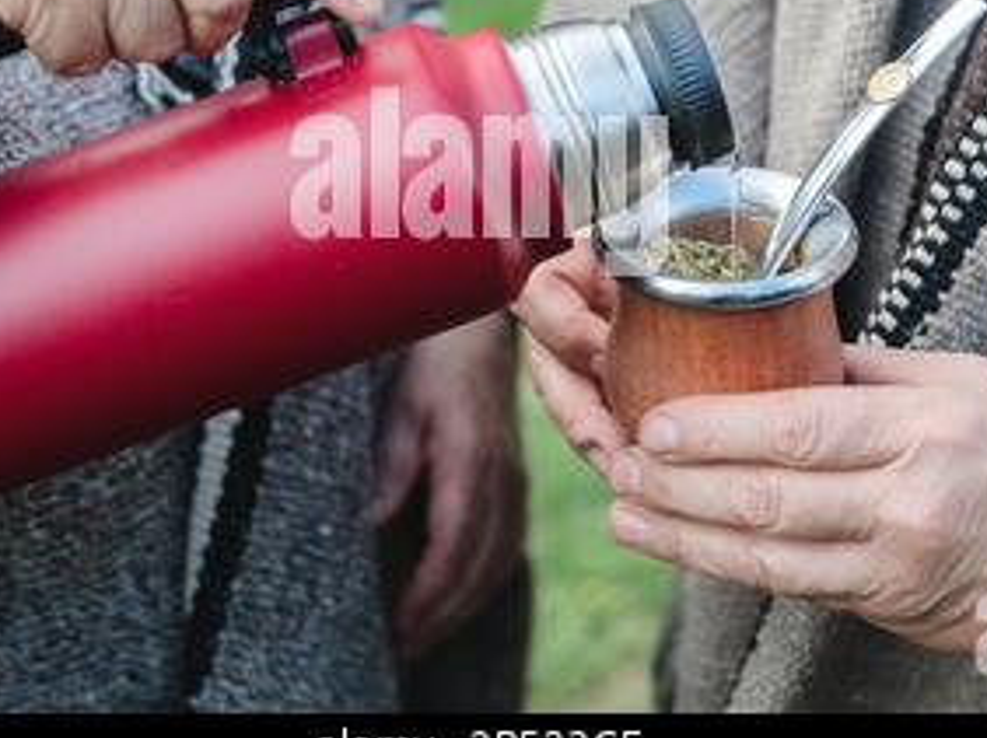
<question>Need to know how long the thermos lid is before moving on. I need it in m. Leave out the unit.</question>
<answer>0.05</answer>
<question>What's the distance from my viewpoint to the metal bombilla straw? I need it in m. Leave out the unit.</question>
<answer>0.93</answer>
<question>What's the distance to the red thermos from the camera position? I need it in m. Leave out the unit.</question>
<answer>0.90</answer>
